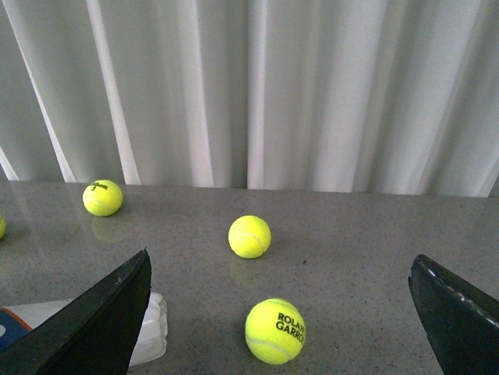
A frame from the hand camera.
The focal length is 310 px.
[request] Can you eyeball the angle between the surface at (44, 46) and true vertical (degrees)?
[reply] 5 deg
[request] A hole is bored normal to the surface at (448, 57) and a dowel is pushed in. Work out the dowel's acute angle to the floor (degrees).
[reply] 4 deg
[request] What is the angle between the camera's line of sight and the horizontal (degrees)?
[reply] 28 deg
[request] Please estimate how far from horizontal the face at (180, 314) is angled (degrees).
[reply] 0 deg
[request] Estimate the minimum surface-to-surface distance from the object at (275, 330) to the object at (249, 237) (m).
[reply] 0.126 meters
